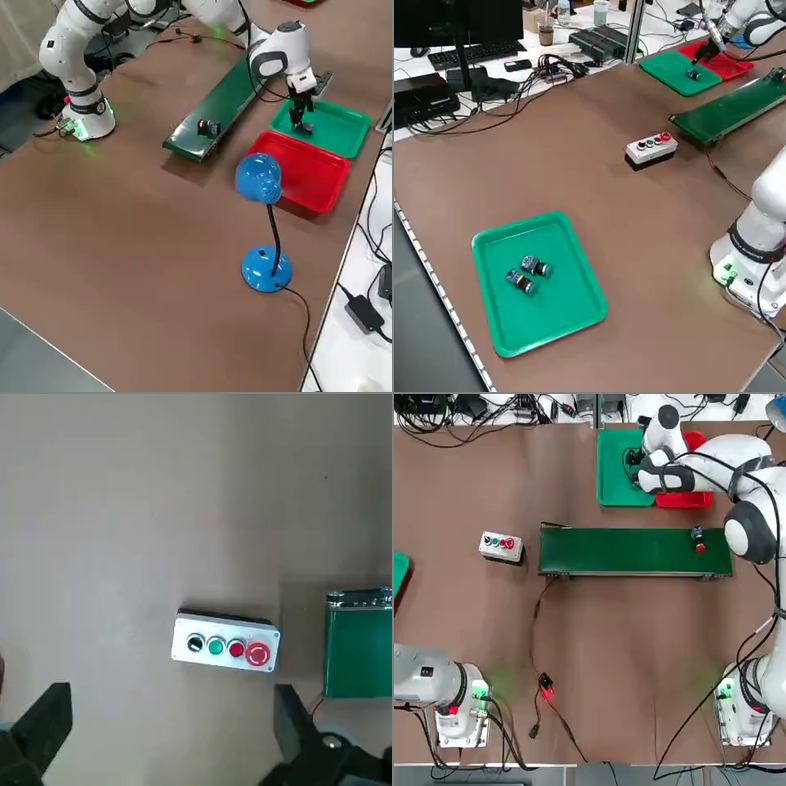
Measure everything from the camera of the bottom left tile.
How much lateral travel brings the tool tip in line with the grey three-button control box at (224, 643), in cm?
5.1 centimetres right
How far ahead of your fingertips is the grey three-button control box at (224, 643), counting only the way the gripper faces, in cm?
Around 38.8 centimetres
